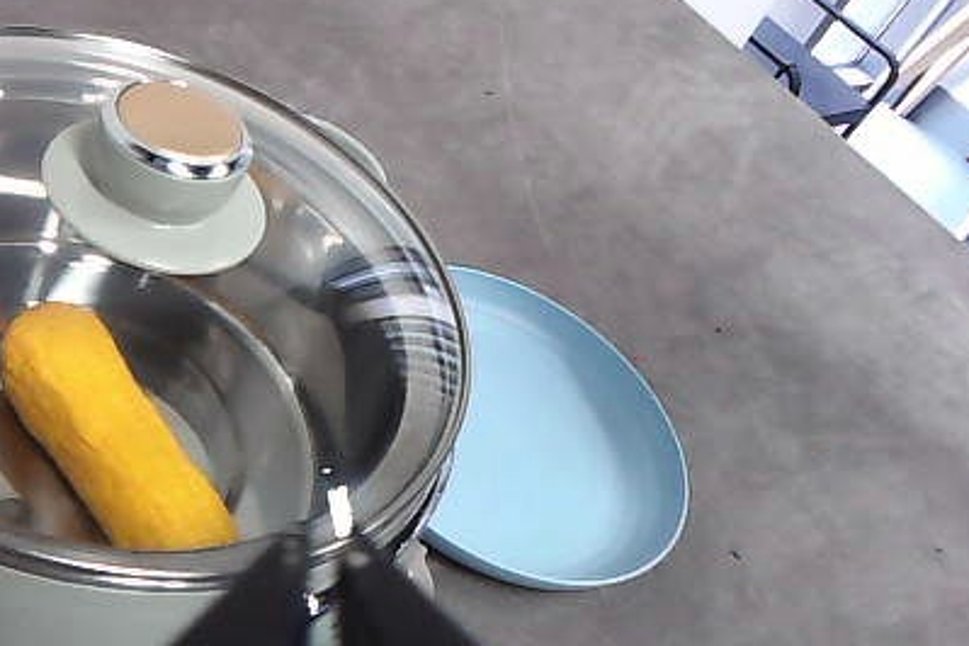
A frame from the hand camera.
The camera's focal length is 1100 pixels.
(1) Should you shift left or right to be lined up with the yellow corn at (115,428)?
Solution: Left
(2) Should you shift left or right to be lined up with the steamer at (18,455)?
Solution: Left
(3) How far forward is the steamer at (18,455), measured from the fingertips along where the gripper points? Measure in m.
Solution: 0.247 m
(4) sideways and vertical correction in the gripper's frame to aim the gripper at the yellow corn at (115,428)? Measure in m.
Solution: Left by 0.070 m, then down by 0.088 m
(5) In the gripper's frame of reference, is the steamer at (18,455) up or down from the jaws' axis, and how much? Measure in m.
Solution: Down by 0.110 m
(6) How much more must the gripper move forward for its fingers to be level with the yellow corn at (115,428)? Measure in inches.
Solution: 8.7 in
